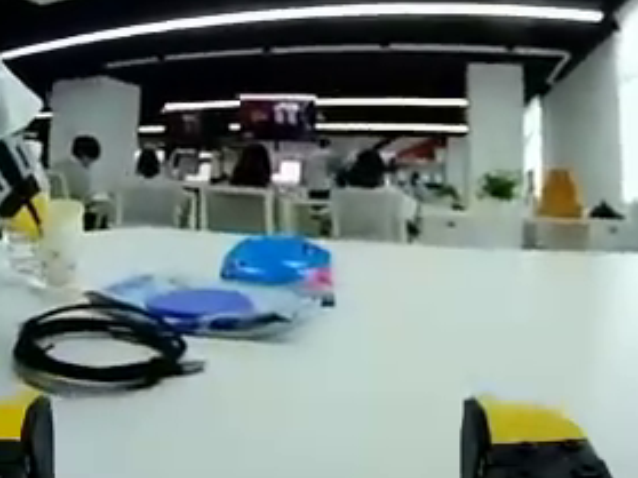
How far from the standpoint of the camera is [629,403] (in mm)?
263

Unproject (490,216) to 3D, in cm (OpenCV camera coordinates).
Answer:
(122.1, -13.9, 329.2)

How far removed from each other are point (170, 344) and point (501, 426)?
0.292 metres

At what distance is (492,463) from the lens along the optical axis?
0.279 feet

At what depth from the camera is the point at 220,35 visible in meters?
4.716

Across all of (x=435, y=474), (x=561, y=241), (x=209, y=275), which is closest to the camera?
(x=435, y=474)

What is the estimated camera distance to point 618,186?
3.580 metres

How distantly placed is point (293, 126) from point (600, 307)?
4.321 metres

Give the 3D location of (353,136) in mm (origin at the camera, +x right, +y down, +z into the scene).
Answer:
(385, -1102, 5162)

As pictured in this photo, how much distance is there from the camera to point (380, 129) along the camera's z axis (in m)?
5.149

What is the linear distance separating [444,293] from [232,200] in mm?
2396

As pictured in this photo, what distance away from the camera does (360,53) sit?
16.733ft

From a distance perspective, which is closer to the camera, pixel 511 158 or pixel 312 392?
pixel 312 392

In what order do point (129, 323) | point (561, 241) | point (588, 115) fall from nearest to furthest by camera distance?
1. point (129, 323)
2. point (561, 241)
3. point (588, 115)

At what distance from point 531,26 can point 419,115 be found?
1.641 m

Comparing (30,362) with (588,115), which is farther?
(588,115)

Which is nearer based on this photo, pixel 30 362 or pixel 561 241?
pixel 30 362

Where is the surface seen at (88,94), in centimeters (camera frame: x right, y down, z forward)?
(-252.7, -157.5, 474.1)

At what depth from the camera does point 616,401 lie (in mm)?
268

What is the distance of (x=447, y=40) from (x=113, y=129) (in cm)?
376.4

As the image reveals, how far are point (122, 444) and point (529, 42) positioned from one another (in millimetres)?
5692

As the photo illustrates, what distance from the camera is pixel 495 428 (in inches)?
3.81

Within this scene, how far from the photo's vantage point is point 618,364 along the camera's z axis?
1.100 feet
